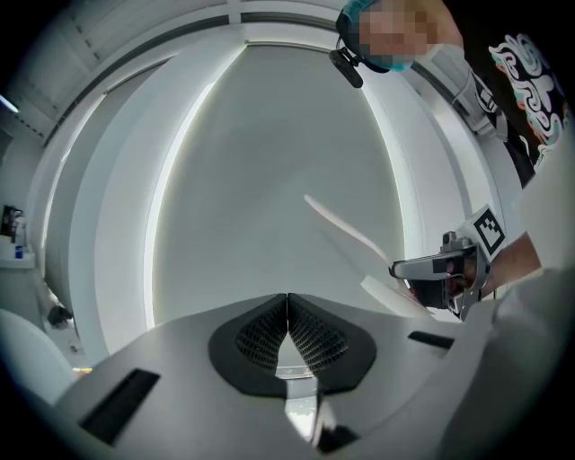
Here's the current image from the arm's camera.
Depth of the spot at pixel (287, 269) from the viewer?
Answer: Around 33.1 cm
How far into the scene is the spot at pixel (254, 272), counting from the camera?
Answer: Around 32.1 cm
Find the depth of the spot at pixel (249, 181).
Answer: Around 35.3 cm
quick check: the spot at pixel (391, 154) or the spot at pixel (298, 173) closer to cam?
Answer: The spot at pixel (298, 173)
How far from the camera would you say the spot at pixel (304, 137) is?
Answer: Around 39.4 cm
